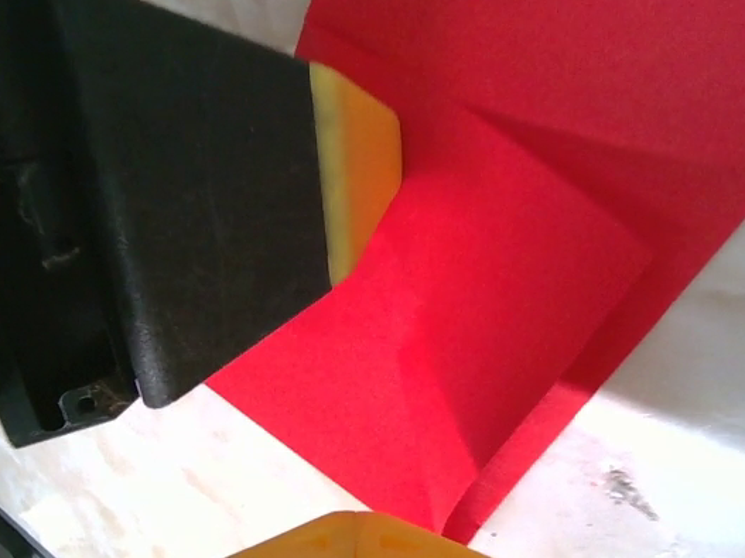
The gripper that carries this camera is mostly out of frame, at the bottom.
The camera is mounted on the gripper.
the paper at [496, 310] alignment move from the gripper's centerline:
Right by 3.0 cm and up by 2.5 cm.
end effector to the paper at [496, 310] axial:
4.0 cm.
